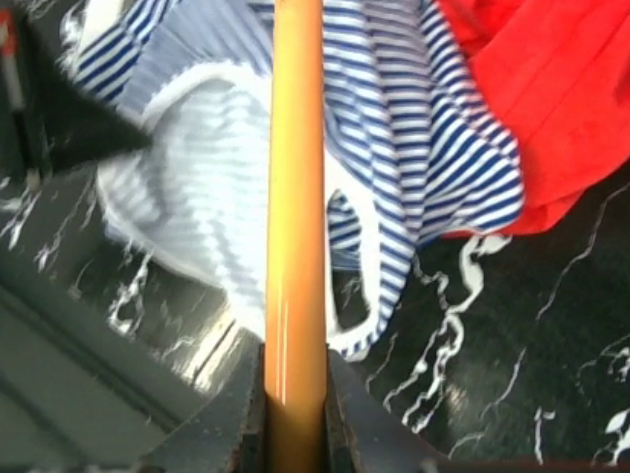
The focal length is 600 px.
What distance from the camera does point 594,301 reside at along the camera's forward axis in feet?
1.280

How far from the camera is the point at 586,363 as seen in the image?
38.1cm

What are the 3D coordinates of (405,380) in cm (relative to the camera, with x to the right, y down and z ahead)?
(6.1, 9.7, 39.8)

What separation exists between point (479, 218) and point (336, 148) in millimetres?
104

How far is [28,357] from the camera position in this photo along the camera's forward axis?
0.448m

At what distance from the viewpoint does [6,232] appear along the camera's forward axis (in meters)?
0.482

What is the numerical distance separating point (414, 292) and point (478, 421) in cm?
9.5

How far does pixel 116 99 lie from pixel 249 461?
0.407 metres

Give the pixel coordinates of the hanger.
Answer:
[298,215]

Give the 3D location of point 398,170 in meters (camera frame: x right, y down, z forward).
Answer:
(0.052, -0.041, 0.377)

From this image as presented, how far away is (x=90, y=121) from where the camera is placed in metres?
0.370

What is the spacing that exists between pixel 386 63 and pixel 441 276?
145mm

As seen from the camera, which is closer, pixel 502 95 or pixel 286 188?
pixel 286 188

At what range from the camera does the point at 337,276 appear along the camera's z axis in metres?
0.422

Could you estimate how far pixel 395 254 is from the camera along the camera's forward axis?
1.179 ft

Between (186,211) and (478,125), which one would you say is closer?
(478,125)

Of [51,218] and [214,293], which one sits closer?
[214,293]

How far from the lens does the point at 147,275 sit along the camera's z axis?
45.0 centimetres
